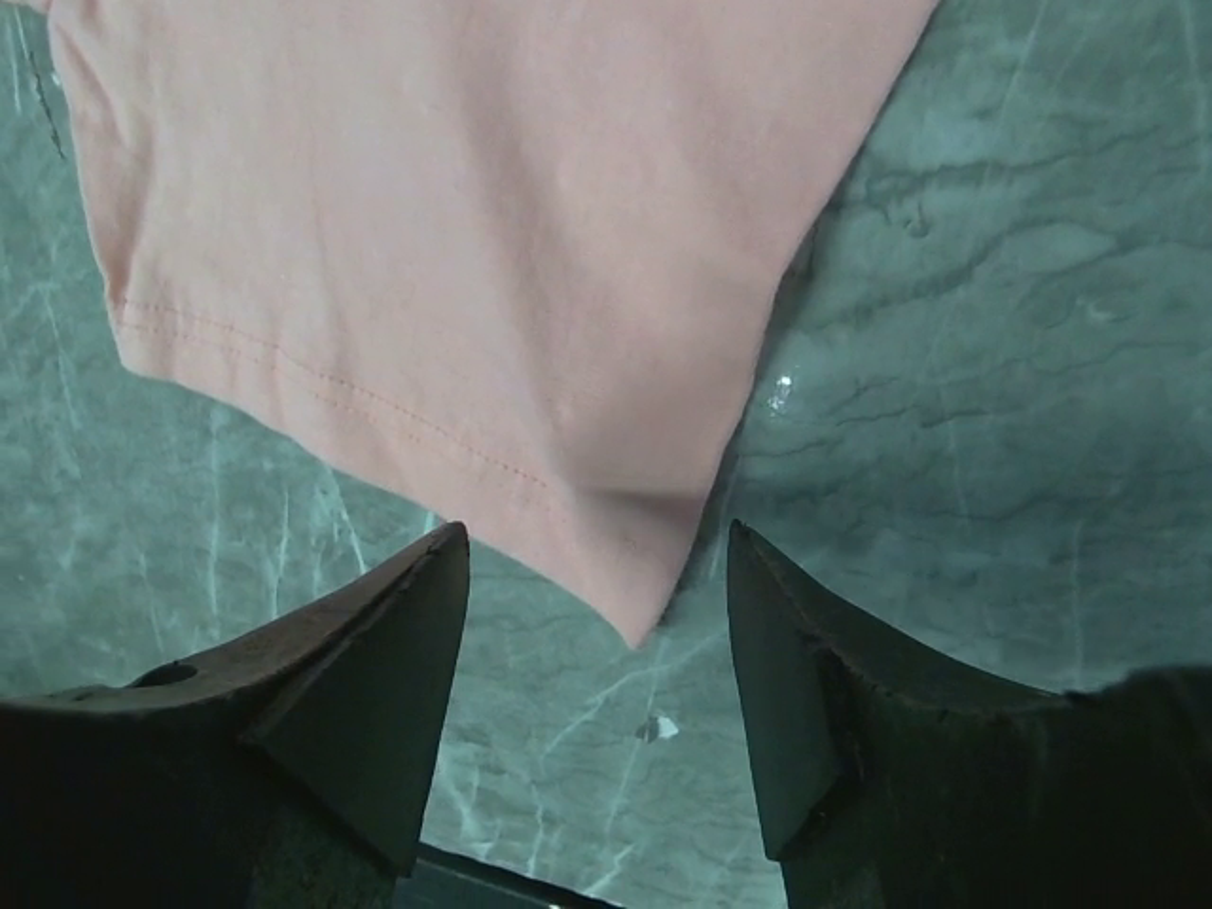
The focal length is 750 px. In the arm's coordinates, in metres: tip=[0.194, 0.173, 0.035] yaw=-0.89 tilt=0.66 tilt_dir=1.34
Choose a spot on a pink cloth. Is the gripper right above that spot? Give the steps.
Pink cloth: at (474, 241)
Where the gripper would land: (644, 497)
Offset right in the picture ~ -0.043 m
Offset up in the picture ~ 0.054 m
Picture right, in the arm's axes = (cos(yaw), sin(yaw)) = (cos(-0.89), sin(-0.89)) = (0.629, -0.777)
Picture up, in the arm's axes = (-sin(yaw), cos(yaw)) = (0.777, 0.629)
Move = offset right * picture right + offset up * picture up = -0.043 * (0.629, -0.777) + 0.054 * (0.777, 0.629) = (0.015, 0.067) m
New position = tip + move = (0.194, 0.173) + (0.015, 0.067) = (0.209, 0.240) m
Length of the move = sqrt(0.015**2 + 0.067**2) = 0.069 m
Lined up (within 0.02 m)? 0.069 >= 0.02, so no
